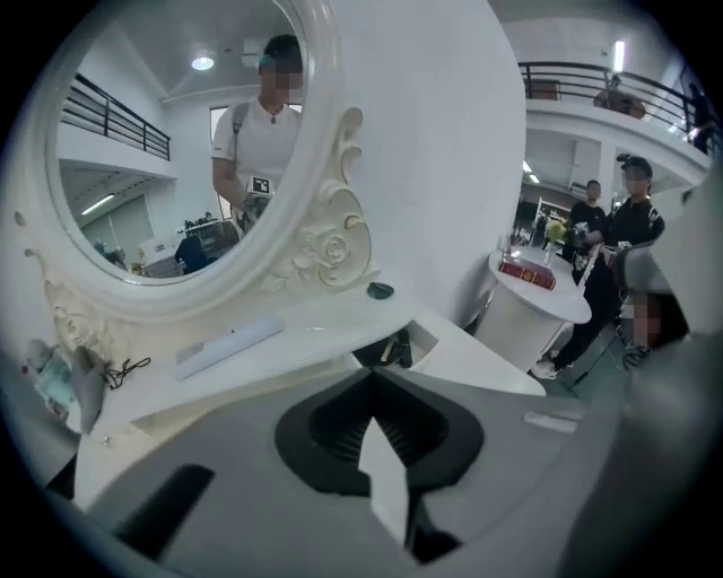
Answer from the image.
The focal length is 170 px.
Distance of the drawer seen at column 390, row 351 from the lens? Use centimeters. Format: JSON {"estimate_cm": 28.0}
